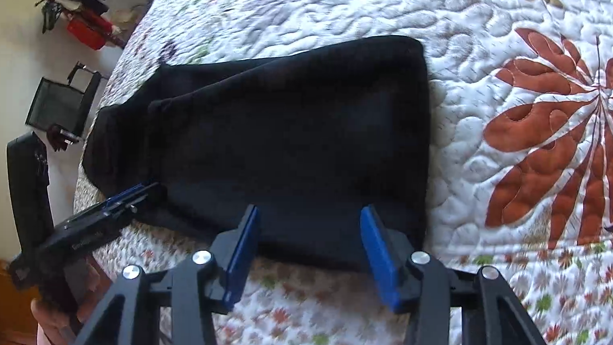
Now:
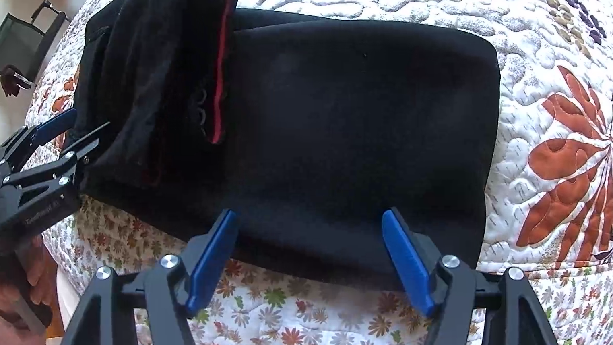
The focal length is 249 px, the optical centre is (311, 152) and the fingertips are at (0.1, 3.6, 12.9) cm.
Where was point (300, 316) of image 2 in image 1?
[286, 297]
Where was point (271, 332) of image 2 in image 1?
[266, 312]
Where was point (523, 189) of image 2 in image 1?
[480, 167]
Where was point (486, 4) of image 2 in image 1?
out of view
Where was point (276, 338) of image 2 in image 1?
[269, 317]
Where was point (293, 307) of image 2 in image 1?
[281, 290]
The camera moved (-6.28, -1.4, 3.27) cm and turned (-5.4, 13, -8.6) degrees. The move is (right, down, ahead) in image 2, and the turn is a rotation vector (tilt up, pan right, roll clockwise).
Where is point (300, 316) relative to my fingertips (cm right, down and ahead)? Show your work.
Match in image 1: (286, 297)
Lens distortion: noticeable, but triangulation still works here
Without the rotation = (286, 297) rotated by (5.4, -13, 8.6) degrees = (209, 265)
Disparity in x = 209 - 300 = -91 px
Pixels from centre = 209 - 311 = -102 px
Depth = (focal length * move right - pixels from centre * move ahead) / disparity = (249 * (-6.28) - (-102) * 3.27) / (-91) = (-1563.72 - (-333.54)) / (-91) = -1230.18 / (-91) = 13.5 cm
Right of the camera ~ -0.7 cm
Down from the camera ~ 10.6 cm
From the fingertips = (right, down, depth) - fingertips = (-0.7, 10.6, 13.5) - (0.1, 3.6, 12.9) = (-0.8, 7.0, 0.6) cm
Between the fingers? no
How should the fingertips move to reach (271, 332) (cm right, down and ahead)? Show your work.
Match in image 1: (266, 312)
Lens distortion: noticeable, but triangulation still works here
Without the rotation = (266, 312) rotated by (5.4, -13, 8.6) degrees = (185, 279)
Disparity in x = 185 - 271 = -86 px
Pixels from centre = 185 - 311 = -126 px
Depth = (focal length * move right - pixels from centre * move ahead) / disparity = (249 * (-6.28) - (-126) * 3.27) / (-86) = (-1563.72 - (-412.02)) / (-86) = -1151.7 / (-86) = 13.4 cm
Right of the camera ~ -2.7 cm
Down from the camera ~ 12.2 cm
From the fingertips = (right, down, depth) - fingertips = (-2.7, 12.2, 13.4) - (0.1, 3.6, 12.9) = (-2.8, 8.6, 0.5) cm
Between the fingers? no
